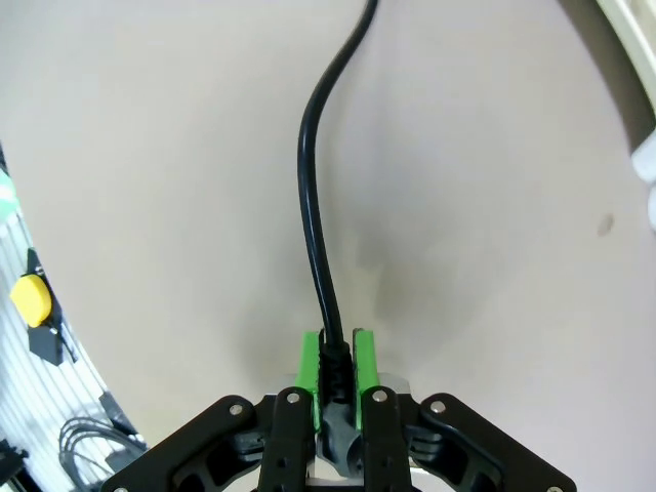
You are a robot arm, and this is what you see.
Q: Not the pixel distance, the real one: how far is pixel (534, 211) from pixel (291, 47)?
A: 16.6 cm
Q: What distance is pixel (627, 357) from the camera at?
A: 19.7 cm
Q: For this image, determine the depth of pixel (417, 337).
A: 20.5 cm
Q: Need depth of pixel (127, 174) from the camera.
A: 20.3 cm
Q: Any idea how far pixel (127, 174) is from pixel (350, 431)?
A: 19.1 cm
